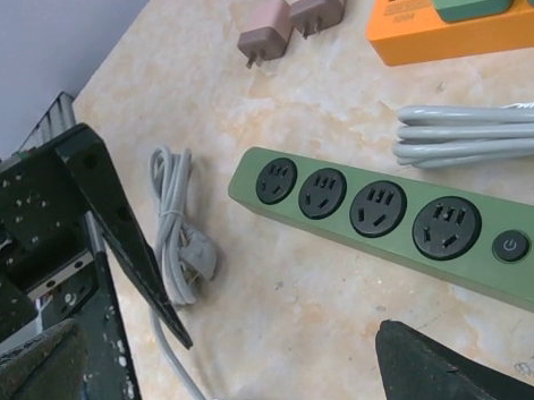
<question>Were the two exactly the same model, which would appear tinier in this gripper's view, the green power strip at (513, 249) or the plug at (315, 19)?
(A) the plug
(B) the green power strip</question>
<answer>(A)</answer>
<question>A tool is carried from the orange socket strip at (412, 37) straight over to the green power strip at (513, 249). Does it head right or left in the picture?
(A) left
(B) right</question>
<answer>(B)</answer>
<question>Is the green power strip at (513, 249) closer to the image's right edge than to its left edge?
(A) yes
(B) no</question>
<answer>(A)</answer>
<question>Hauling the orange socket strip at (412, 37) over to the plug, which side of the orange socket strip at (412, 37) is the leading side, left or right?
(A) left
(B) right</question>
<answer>(A)</answer>
